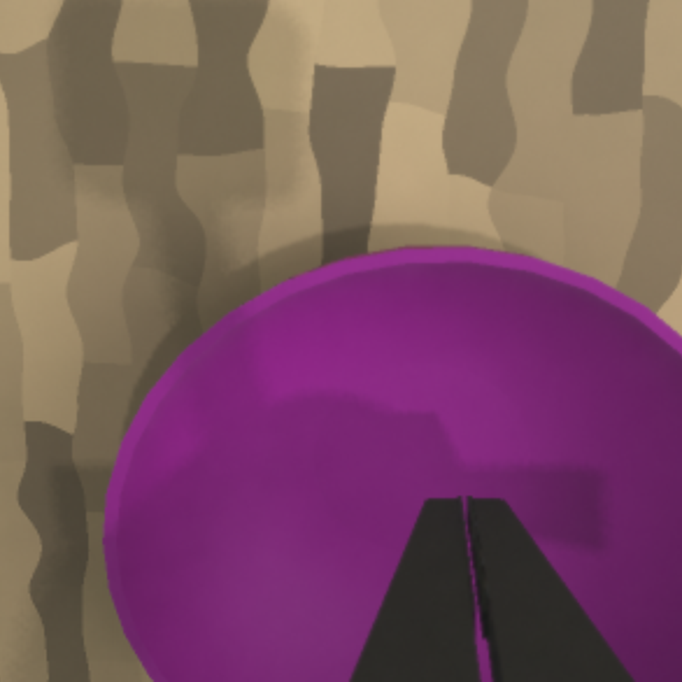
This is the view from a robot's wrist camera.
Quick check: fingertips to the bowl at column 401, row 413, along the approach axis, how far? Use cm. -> 5.5 centimetres from the fingertips.
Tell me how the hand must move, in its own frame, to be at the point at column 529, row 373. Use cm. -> Estimate: 2.2 centimetres right, 0.1 centimetres up and 5.5 centimetres forward.
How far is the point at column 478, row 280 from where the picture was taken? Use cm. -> It's 18.8 centimetres away.
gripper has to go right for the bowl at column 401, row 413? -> No.
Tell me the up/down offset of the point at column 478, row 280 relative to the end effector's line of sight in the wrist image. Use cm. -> 3.3 centimetres up in the wrist view.
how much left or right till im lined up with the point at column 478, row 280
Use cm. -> Around 0.6 centimetres right.
